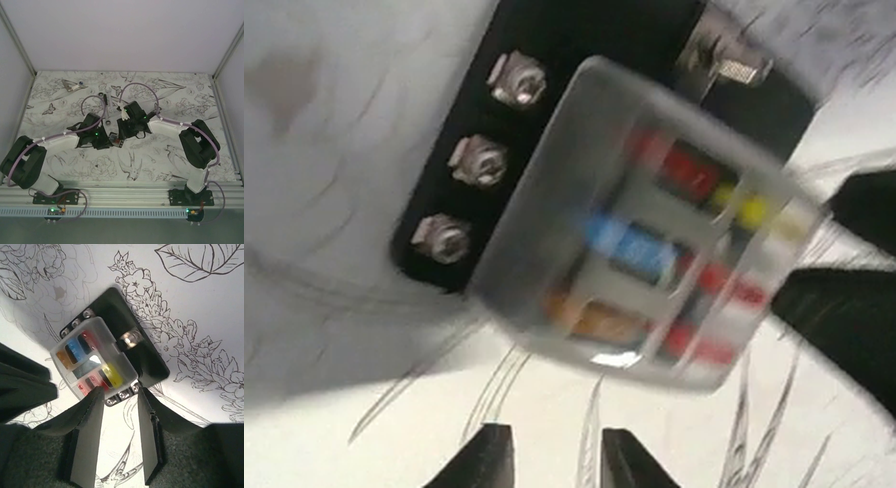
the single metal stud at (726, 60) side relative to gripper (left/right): Right.
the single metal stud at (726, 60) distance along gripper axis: 2.4 inches.
